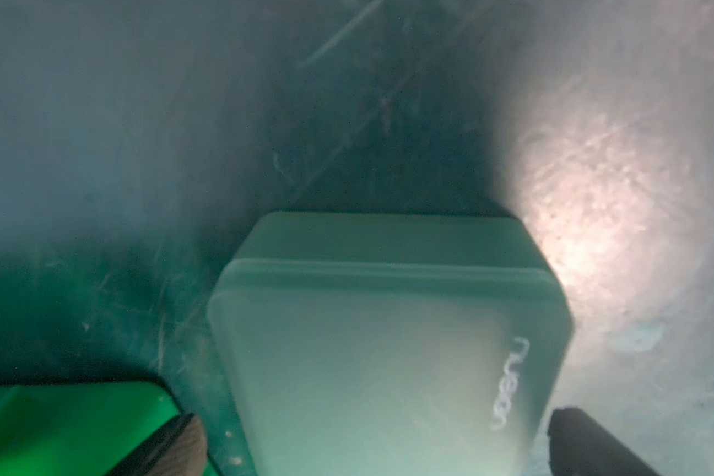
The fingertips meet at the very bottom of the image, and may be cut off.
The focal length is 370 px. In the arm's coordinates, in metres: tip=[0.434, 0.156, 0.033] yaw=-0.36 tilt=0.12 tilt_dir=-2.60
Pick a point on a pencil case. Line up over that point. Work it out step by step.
Pencil case: at (390, 404)
Going straight down, the gripper lands at: (369, 445)
Gap right in the image ~ 0.005 m
Gap up in the image ~ 0.022 m
Image right, in the arm's axes = (cos(yaw), sin(yaw)) = (cos(-0.36), sin(-0.36)) = (0.936, -0.352)
Image up, in the arm's axes = (-sin(yaw), cos(yaw)) = (0.352, 0.936)
Move = gap right * image right + gap up * image up = 0.005 * (0.936, -0.352) + 0.022 * (0.352, 0.936) = (0.012, 0.019) m
Goal = tip + move = (0.434, 0.156) + (0.012, 0.019) = (0.446, 0.175) m
Distance to move = sqrt(0.012**2 + 0.019**2) = 0.022 m
Lined up before moving (within 0.02 m)? 0.022 >= 0.02, so no
